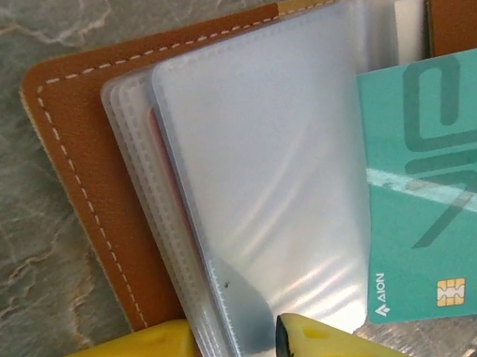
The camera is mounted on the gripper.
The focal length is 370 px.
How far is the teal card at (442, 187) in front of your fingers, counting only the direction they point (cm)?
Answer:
approx. 2.5cm
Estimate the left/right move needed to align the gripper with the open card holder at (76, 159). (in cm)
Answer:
left: 3.1cm
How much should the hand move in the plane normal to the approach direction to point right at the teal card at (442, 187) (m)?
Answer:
right: 0.058m / up: 0.030m
